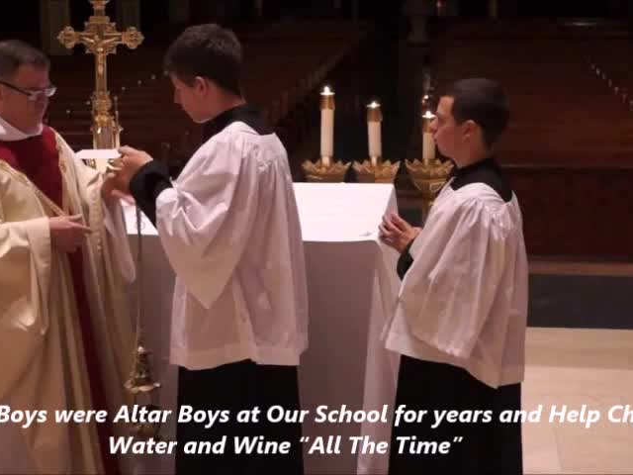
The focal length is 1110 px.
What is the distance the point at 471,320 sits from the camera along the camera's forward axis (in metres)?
3.04

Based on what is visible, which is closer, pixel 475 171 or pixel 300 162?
pixel 475 171

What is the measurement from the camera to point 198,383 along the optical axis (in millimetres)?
3229

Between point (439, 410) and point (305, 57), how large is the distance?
1086cm

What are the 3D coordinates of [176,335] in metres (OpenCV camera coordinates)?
(-0.40, 0.28, 3.16)

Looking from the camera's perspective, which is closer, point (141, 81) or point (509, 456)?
point (509, 456)

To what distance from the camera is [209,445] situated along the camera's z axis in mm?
3281

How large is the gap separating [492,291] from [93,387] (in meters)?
1.28

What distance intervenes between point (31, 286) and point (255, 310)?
64cm

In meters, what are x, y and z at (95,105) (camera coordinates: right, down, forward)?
(-0.75, -0.45, 3.75)

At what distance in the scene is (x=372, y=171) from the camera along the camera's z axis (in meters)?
4.59

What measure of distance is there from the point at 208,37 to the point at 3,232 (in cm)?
79

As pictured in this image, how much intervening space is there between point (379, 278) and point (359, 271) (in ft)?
0.23

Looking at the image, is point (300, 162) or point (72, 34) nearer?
point (72, 34)

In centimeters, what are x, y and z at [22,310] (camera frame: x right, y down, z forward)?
(-84, 21, 315)

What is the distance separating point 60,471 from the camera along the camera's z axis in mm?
3288

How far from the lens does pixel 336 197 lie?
421cm

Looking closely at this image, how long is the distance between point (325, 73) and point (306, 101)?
4.71 ft

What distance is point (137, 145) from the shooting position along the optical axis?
24.2ft

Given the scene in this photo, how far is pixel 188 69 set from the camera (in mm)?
2956

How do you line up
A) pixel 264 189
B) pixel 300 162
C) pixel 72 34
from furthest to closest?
pixel 300 162
pixel 72 34
pixel 264 189

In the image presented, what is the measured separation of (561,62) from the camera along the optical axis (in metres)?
13.2

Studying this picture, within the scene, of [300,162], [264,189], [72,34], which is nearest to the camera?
[264,189]
